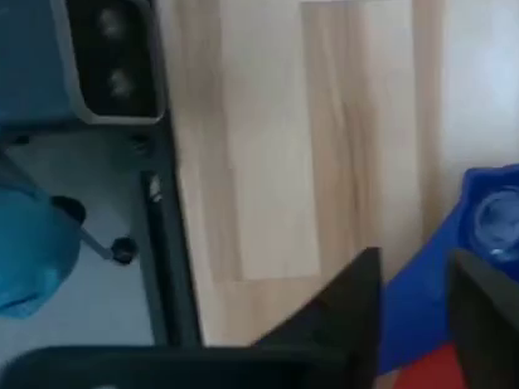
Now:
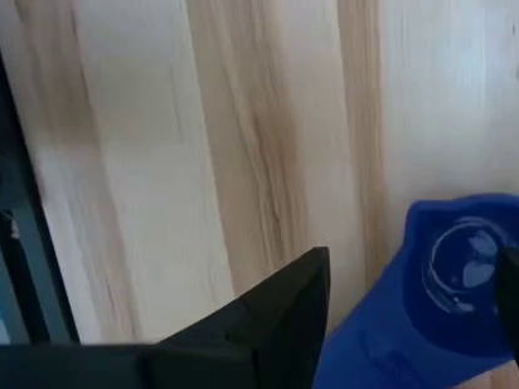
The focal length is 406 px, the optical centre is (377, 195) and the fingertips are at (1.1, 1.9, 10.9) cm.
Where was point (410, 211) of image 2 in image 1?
[465, 176]
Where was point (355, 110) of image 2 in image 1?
[421, 101]
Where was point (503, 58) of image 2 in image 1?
out of view
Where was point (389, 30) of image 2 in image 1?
[450, 43]
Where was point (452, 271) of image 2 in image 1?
[496, 227]
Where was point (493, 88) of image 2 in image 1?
out of view
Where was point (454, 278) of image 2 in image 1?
[497, 233]
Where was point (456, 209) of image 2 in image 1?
[501, 174]
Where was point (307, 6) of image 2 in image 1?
[390, 24]
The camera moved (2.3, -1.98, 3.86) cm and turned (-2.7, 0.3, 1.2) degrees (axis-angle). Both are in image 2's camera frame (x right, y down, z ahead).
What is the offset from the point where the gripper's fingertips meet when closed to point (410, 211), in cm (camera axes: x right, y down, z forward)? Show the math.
In image 1: (465, 176)
Lens distortion: small
With the camera's turn undone = (465, 176) rotated by (2.7, -0.3, -1.2) degrees = (462, 155)
Disparity in y = 155 − 211 = -56 px
Pixels from centre = 155 − 195 = -40 px
Depth = (focal length × move down − pixels from centre × move ahead) / disparity = (406 × (-1.98) − (-40) × 3.86) / (-56) = (-803.88 − (-154.4)) / (-56) = -649.48 / (-56) = 11.6 cm
Right of the camera = (x − centre x) × depth / focal length = (410 − 377) × 11.6 / 406 = 0.9 cm
Down from the camera = (y − centre y) × depth / focal length = (211 − 195) × 11.6 / 406 = 0.5 cm
Offset = (right, down, depth) − fingertips = (0.9, 0.5, 11.6) − (1.1, 1.9, 10.9) = (-0.2, -1.4, 0.7) cm
Between the fingers? maybe
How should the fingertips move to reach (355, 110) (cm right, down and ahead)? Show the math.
In image 1: (421, 101)
Lens distortion: small
With the camera's turn undone = (421, 101) rotated by (2.7, -0.3, -1.2) degrees = (417, 80)
Disparity in x = 417 − 355 = 62 px
Pixels from centre = 417 − 377 = 40 px
Depth = (focal length × move right − pixels from centre × move ahead) / disparity = (406 × 2.3 − 40 × 3.86) / 62 = (933.8 − 154.4) / 62 = 779.4 / 62 = 12.6 cm
Right of the camera = (x − centre x) × depth / focal length = (355 − 377) × 12.6 / 406 = -0.7 cm
Down from the camera = (y − centre y) × depth / focal length = (110 − 195) × 12.6 / 406 = -2.6 cm
Offset = (right, down, depth) − fingertips = (-0.7, -2.6, 12.6) − (1.1, 1.9, 10.9) = (-1.8, -4.5, 1.7) cm
Between the fingers? no
